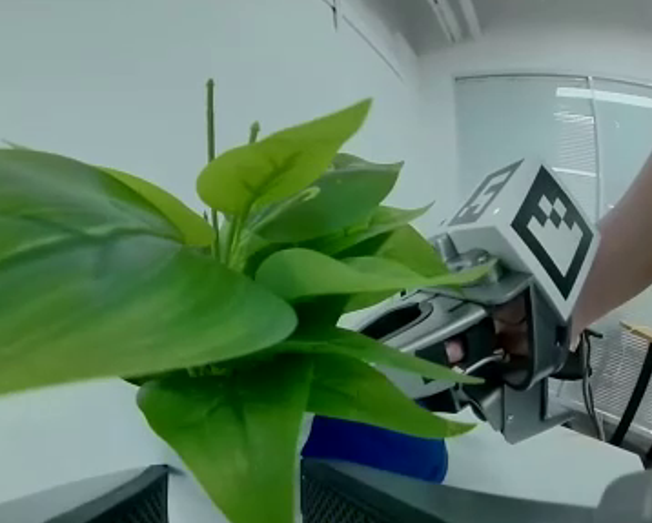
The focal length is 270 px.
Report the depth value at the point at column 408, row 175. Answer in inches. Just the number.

83.9

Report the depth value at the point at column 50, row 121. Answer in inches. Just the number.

16.1

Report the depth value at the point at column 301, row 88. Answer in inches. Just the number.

43.7

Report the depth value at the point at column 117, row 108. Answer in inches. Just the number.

21.3

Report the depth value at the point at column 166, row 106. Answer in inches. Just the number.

25.6

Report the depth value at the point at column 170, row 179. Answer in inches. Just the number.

26.3

